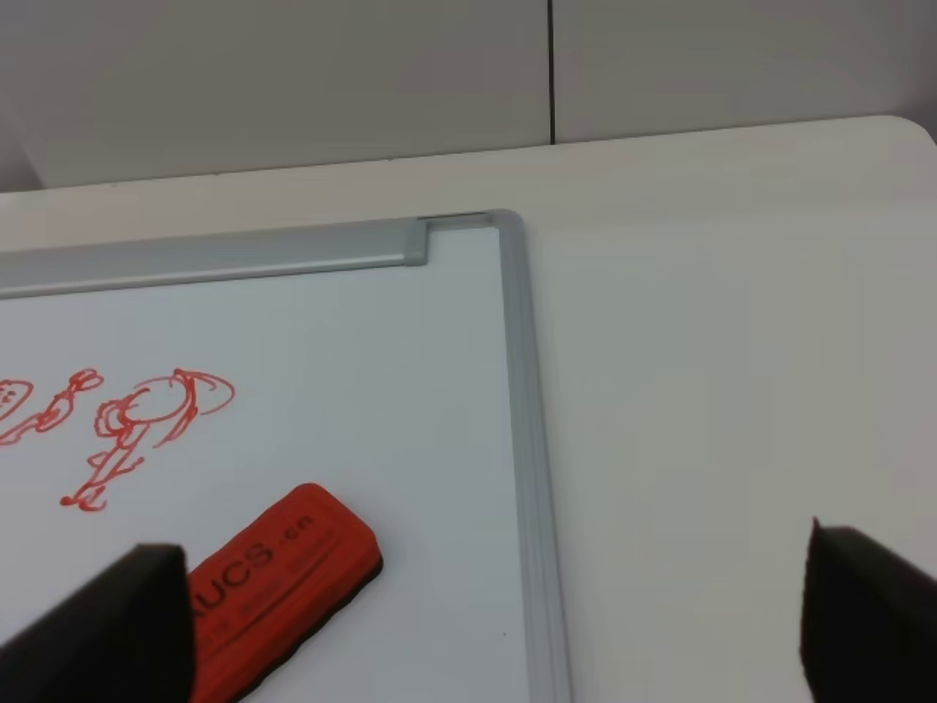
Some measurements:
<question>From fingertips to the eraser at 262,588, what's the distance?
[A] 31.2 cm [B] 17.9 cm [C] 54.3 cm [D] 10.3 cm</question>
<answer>[A]</answer>
